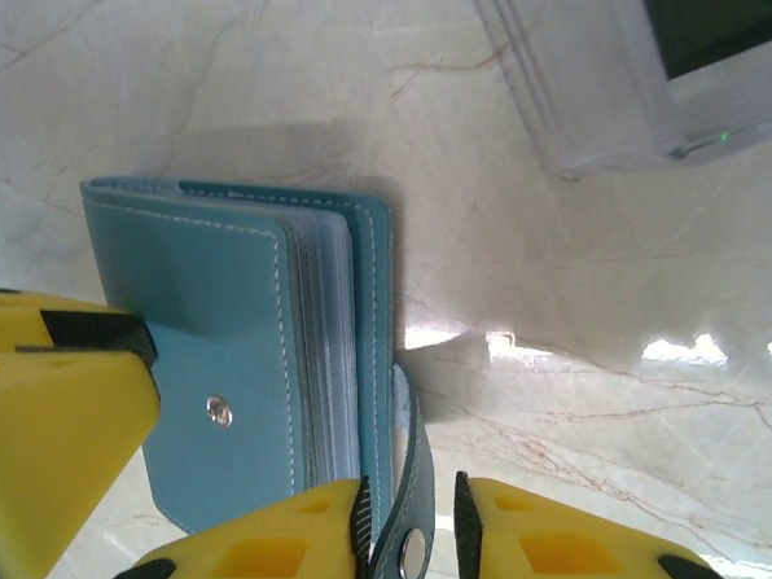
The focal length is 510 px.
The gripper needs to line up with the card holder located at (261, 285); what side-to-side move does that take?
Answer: Left 3.1cm.
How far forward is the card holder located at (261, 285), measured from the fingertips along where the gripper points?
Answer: Around 2.9cm.
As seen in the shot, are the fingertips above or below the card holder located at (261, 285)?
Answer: Below.
